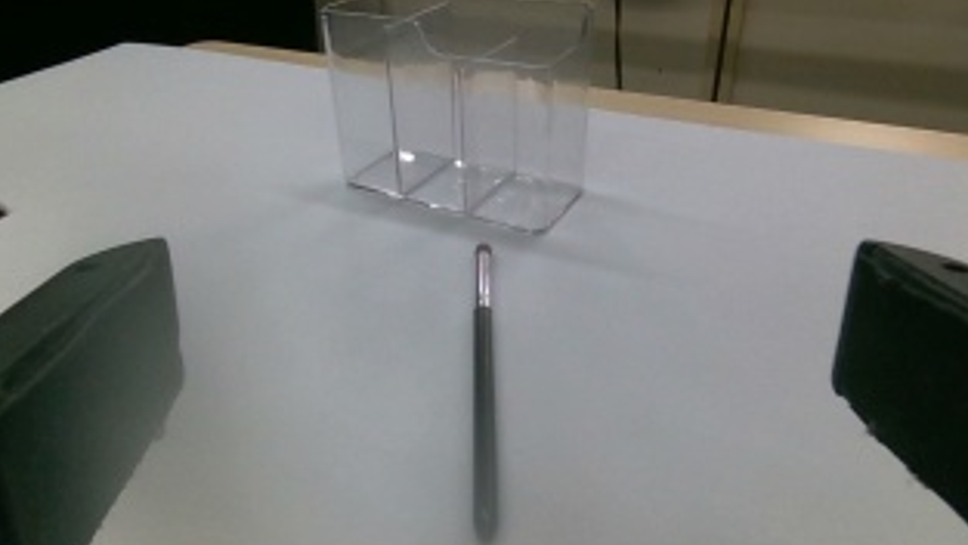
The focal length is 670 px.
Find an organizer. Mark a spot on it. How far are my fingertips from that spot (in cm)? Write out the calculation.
Where the fingertips would meet: pixel (497, 254), depth ≈ 11.2 cm
Organizer: pixel (456, 66), depth ≈ 30.9 cm
Forward = object depth - fingertip depth = 30.9 - 11.2 = 19.7 cm
Right of the fingertips ≈ -0.3 cm
Down from the fingertips ≈ -7.5 cm
Distance = sqrt(forward^2 + right^2 + down^2) = sqrt(19.7^2 + (-0.3)^2 + (-7.5)^2) = 21.1 cm
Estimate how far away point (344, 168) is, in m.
0.383
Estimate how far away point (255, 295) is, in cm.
29.7
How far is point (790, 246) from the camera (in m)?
0.308
